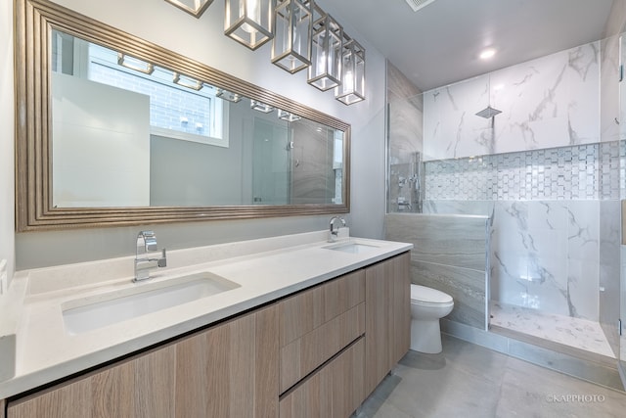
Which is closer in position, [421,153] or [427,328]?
[427,328]

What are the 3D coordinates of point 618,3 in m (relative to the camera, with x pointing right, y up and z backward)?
(2.06, 1.38, -1.74)

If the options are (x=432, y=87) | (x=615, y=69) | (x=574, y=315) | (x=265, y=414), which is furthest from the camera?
(x=432, y=87)

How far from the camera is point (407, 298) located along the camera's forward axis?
5.88ft

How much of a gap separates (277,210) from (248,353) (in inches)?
36.1

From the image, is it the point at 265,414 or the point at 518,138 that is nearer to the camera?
the point at 265,414

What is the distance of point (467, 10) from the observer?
1924 mm

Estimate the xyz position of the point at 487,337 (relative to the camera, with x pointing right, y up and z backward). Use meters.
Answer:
(1.41, -1.03, -2.08)

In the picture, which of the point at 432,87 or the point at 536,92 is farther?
the point at 432,87

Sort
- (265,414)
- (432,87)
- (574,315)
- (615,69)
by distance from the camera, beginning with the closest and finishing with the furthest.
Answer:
(265,414) → (615,69) → (574,315) → (432,87)

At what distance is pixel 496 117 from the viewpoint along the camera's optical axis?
9.04 ft

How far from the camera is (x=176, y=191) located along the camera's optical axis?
1.20m

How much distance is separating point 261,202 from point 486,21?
2.25 meters

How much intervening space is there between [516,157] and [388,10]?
6.42ft

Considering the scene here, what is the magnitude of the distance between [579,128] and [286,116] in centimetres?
266

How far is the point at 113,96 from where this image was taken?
1.04 metres

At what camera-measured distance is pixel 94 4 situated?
97 centimetres

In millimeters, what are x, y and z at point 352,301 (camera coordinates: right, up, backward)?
(195, -458, -1274)

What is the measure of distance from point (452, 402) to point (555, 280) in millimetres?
1868

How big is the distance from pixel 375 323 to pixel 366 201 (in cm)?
120

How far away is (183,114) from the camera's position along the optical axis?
1.23m

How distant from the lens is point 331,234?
1.95 metres

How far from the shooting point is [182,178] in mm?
1223
